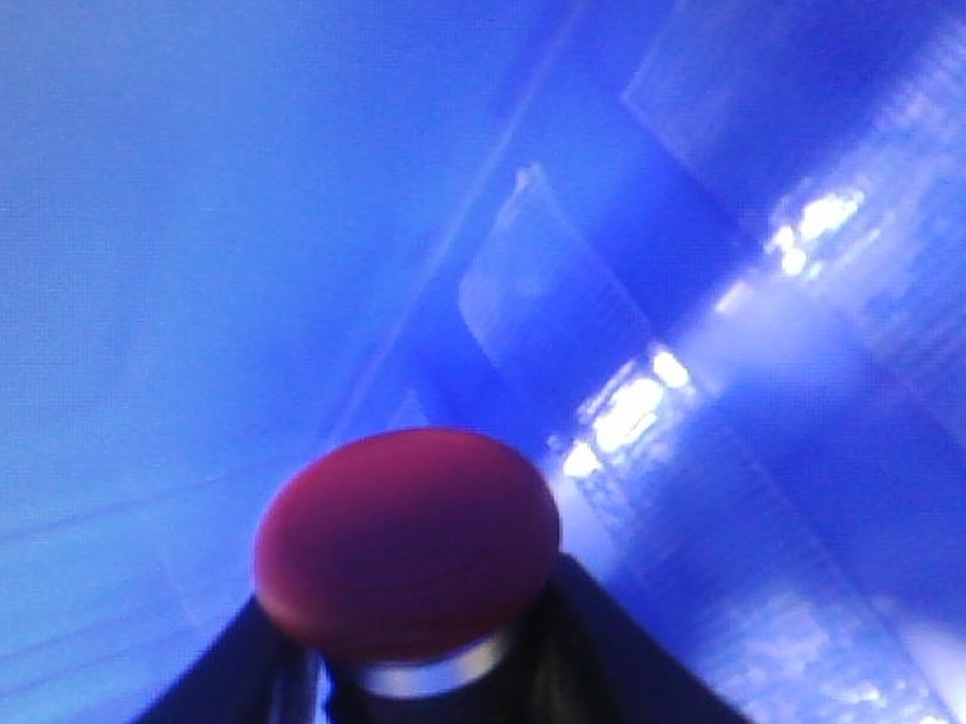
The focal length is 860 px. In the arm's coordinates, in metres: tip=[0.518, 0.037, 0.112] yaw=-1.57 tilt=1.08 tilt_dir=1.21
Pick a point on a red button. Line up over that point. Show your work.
Red button: at (409, 540)
Spot straight below the gripper: (659, 580)
Error right in the image ≈ 0.020 m, ignoring height (the point only appears left of the landing spot because of the viewpoint)
Error up in the image ≈ 0.017 m
Image right, in the arm's axes = (cos(yaw), sin(yaw)) = (cos(-1.57), sin(-1.57)) = (0.001, -1.000)
Image up, in the arm's axes = (-sin(yaw), cos(yaw)) = (1.000, 0.001)
Move = error right · image right + error up · image up = 0.020 · (0.001, -1.000) + 0.017 · (1.000, 0.001) = (0.017, -0.020) m
New position = tip + move = (0.518, 0.037) + (0.017, -0.020) = (0.535, 0.017) m
Length of the move = √(0.017² + (-0.020)²) = 0.026 m
Lined up before moving (within 0.02 m)? 0.026 ≥ 0.02, so no
